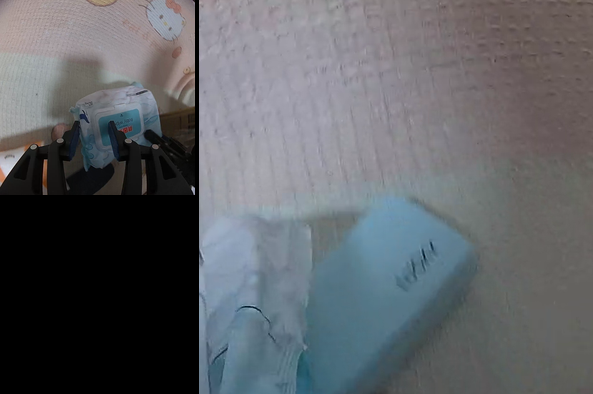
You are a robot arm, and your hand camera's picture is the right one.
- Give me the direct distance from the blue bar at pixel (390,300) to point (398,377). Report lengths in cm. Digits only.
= 3.4
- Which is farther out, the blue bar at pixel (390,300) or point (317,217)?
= point (317,217)
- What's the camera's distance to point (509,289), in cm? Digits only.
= 19.7
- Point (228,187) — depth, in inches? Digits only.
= 8.0
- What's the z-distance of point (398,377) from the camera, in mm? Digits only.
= 176
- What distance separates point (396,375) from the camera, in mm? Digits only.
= 176
